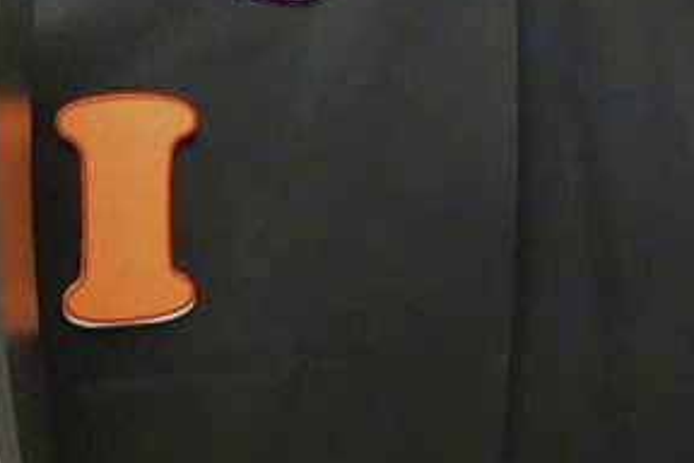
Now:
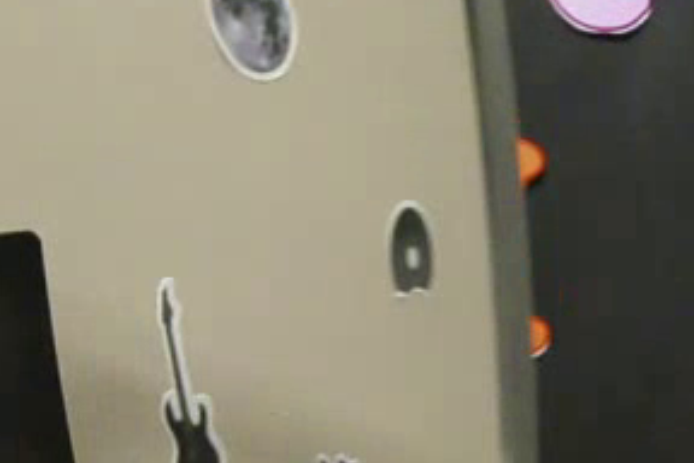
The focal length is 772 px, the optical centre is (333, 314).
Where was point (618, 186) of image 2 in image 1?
[279, 152]
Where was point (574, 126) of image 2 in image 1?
[236, 89]
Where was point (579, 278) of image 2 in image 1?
[230, 240]
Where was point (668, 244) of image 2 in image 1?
[323, 212]
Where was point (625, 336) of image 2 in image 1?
[271, 301]
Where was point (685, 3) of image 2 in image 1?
out of view
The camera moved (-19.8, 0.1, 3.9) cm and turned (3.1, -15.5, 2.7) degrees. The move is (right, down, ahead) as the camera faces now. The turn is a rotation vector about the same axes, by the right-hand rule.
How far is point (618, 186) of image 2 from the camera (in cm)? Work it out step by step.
Same point in image 1: (279, 152)
Lens distortion: too large to triangulate
Depth by eye ≈ 97.6 cm
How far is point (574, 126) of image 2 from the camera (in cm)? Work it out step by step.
Same point in image 1: (236, 89)
Lens distortion: too large to triangulate
Depth by eye ≈ 96.0 cm
